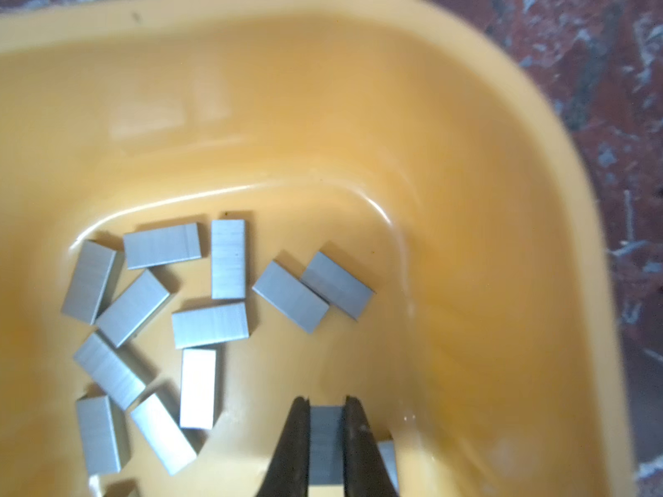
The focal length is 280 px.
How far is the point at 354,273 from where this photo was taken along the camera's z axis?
109mm

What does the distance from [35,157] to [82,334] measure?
66mm

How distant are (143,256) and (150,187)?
24 millimetres

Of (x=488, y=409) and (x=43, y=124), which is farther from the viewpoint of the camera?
(x=488, y=409)

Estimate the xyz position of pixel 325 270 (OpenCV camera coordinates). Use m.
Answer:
(-0.003, 0.008, 0.106)

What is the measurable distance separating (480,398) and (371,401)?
0.04 meters

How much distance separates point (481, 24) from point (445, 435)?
151mm

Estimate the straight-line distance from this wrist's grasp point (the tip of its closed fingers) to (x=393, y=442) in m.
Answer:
0.04

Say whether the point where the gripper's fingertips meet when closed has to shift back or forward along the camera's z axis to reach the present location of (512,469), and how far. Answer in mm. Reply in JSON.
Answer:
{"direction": "back", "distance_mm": 18}

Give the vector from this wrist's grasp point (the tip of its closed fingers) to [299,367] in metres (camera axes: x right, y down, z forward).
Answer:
(-0.008, -0.008, 0.014)

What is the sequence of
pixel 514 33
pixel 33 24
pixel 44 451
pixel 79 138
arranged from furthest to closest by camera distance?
pixel 514 33 → pixel 44 451 → pixel 79 138 → pixel 33 24

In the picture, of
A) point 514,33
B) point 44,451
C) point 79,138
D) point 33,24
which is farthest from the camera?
point 514,33

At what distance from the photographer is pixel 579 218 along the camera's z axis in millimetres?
49

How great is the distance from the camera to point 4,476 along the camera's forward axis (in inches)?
3.27

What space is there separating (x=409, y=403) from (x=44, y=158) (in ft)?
0.44

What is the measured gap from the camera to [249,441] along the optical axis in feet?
0.35

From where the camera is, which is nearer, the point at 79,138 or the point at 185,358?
the point at 79,138

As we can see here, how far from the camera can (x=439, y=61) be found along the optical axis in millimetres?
50

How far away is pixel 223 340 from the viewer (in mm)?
102

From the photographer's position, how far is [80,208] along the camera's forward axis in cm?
9.5

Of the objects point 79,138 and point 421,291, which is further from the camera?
point 421,291

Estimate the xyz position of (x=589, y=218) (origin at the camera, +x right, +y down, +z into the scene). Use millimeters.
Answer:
(44, -5, 49)

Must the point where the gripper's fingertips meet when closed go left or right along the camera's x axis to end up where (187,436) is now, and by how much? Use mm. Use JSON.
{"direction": "left", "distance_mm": 50}

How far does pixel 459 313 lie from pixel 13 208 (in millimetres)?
135

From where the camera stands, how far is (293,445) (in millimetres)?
69

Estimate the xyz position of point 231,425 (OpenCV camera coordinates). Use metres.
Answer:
(-0.039, 0.064, 0.107)

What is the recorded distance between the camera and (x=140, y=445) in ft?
0.35
